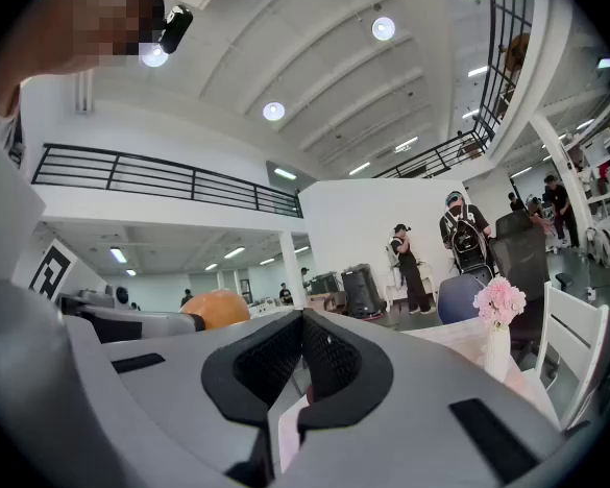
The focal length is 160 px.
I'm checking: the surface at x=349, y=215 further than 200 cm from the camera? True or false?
true

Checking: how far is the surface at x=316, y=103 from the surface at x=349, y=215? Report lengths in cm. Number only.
362.3

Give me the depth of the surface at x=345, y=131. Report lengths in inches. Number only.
192.6

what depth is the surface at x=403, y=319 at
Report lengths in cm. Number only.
213.0

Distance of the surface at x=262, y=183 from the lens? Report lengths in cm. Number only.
368.6

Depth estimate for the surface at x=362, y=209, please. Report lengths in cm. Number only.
327.6

